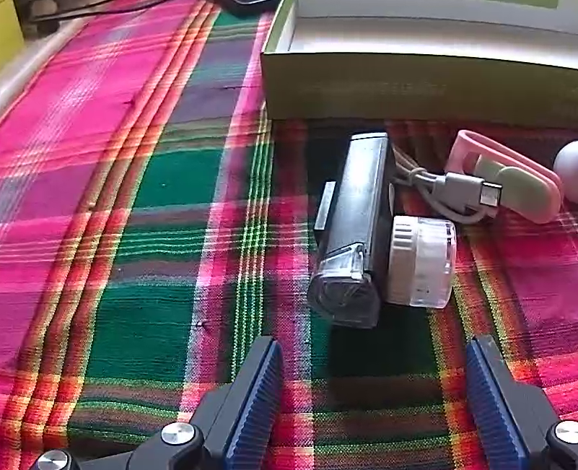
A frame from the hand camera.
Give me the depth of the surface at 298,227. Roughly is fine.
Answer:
17 centimeters
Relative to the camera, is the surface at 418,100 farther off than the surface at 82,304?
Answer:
Yes
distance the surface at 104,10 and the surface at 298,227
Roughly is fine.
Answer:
40 centimeters
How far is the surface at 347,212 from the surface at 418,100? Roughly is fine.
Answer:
9 centimeters
